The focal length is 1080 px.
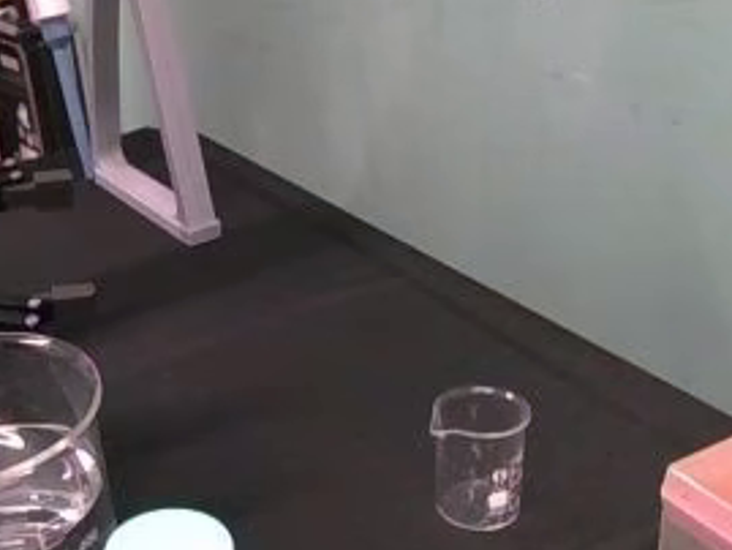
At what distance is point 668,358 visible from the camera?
3.156 ft

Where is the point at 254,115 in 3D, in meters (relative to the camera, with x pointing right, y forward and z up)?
(-0.151, 1.428, 0.211)

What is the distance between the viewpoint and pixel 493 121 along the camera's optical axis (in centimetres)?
104.5

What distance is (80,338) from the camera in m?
0.619

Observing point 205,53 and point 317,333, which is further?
point 205,53

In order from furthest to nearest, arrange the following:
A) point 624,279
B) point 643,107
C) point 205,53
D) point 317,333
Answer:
1. point 205,53
2. point 624,279
3. point 643,107
4. point 317,333

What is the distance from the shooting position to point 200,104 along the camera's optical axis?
155.4 cm

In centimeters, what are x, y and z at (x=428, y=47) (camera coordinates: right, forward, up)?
(5.7, 109.1, 22.3)

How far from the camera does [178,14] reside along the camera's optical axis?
1.520 metres

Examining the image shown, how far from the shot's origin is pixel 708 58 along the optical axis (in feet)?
2.734

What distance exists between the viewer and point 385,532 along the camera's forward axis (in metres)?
0.466

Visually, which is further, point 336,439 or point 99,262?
point 99,262

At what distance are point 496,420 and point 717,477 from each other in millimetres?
97

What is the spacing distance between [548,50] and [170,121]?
1.296 ft

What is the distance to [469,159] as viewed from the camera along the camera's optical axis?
109.3cm

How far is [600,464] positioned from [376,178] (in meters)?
0.758

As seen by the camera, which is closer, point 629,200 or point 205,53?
point 629,200

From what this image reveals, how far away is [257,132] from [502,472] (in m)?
1.039

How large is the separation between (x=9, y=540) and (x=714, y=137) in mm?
673

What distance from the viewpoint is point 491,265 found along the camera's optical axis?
1116 millimetres

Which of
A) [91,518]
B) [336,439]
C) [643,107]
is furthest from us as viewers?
[643,107]

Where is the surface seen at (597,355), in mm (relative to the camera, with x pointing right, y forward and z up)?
(119, 590, -43)

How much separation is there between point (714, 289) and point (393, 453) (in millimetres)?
465
